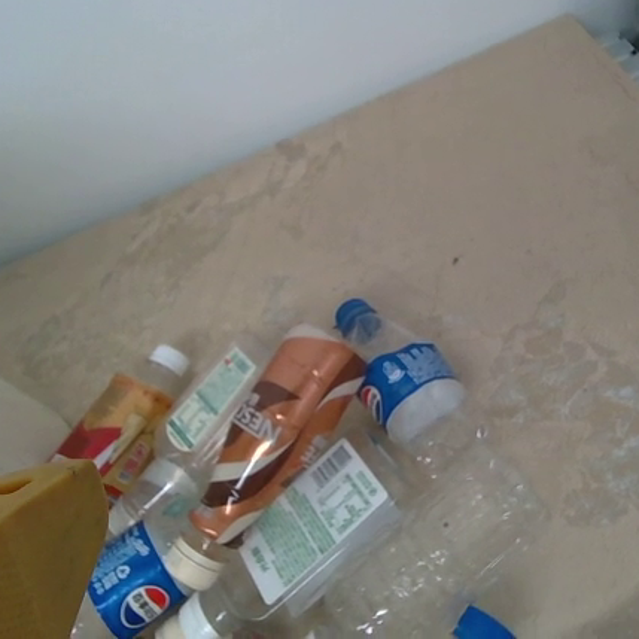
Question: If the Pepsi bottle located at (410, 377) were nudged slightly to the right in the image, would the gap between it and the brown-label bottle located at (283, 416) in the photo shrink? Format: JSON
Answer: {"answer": "no"}

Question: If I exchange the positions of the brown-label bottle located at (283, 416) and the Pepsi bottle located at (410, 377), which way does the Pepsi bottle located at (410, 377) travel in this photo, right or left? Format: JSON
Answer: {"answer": "left"}

